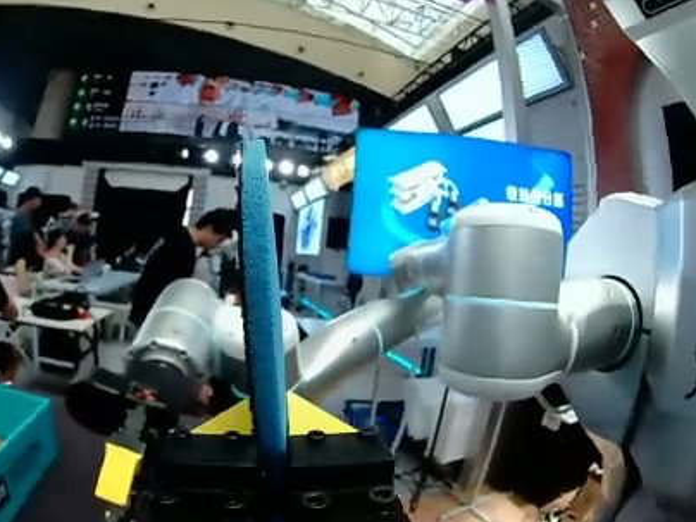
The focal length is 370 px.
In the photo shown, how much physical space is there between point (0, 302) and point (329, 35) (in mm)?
5677

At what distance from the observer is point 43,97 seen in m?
3.996

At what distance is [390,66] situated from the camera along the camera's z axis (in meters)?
5.538

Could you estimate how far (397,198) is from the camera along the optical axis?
1.536m

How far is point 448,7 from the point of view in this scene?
3.908 metres

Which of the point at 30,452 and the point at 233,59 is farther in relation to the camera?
the point at 233,59

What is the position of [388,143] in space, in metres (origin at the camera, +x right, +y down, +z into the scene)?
(0.190, -0.511, 1.550)

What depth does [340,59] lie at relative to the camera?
17.215 feet

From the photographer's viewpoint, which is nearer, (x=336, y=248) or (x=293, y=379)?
(x=293, y=379)

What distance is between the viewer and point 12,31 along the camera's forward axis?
2.904 m

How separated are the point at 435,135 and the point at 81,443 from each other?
1.671m

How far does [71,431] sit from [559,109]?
121.31 inches

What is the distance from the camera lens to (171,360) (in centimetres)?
33.3

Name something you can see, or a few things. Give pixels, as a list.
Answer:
- big display screen (457, 200)

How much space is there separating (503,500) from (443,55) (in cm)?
481.3

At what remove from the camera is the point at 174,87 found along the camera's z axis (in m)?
4.908

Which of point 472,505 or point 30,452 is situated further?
point 472,505

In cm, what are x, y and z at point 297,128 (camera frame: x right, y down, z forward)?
(-78.7, -218.9, 569.9)
